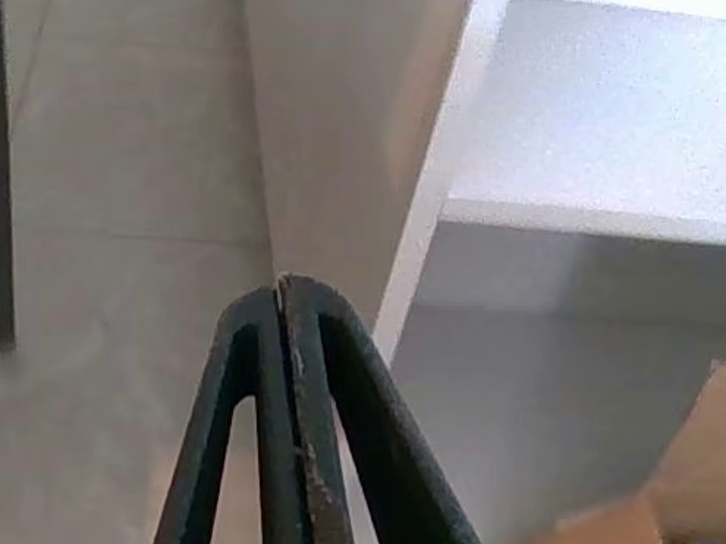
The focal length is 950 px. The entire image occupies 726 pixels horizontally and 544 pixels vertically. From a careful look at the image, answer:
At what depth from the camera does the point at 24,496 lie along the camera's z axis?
0.895 metres

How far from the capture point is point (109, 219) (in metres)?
1.314

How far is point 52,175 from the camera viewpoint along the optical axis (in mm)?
1380

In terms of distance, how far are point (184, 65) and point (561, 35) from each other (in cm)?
109.9

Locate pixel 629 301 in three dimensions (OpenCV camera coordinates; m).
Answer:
(0.289, 0.035, 1.088)

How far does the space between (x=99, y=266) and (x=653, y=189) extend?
2.615 feet

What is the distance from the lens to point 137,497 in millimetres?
925

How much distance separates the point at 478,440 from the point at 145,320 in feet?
1.501

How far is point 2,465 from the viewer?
3.015 feet

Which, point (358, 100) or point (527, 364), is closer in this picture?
point (358, 100)

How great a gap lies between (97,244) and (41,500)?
45.3 cm

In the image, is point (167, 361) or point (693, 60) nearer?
point (693, 60)

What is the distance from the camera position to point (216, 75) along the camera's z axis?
5.695 ft

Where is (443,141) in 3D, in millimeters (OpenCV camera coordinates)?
(42, -69, 520)

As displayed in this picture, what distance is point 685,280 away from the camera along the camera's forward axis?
1073 millimetres

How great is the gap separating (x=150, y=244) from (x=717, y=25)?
2.434 feet

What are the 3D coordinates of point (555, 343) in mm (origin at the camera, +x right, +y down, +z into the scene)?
(206, 80, 1060)

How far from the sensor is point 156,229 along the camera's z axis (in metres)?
1.314

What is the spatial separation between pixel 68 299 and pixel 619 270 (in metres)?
0.649

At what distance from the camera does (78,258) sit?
48.20 inches
